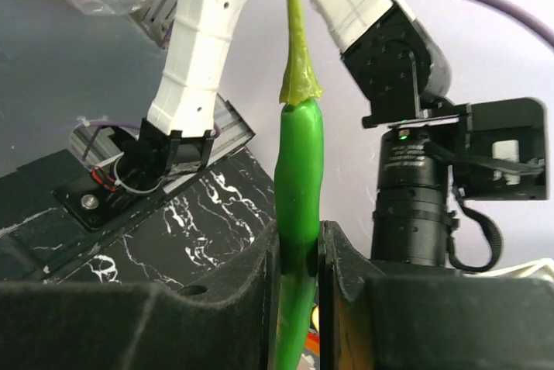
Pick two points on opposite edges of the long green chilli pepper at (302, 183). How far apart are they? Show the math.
Physical size ≈ 1.6 cm
Endpoints: (274, 182), (321, 185)
Size in the image = sqrt((321 - 274)^2 + (185 - 182)^2) = 47 px
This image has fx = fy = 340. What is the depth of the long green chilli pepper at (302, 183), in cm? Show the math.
Depth = focal length * physical size / size in the image = 340 * 1.6 / 47 = 11.6 cm
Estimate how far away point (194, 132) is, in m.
0.410
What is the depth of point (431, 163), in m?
0.245
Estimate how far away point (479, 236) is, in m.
0.679
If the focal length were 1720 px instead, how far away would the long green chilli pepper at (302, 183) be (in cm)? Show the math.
Depth = focal length * physical size / size in the image = 1720 * 1.6 / 47 = 58.6 cm
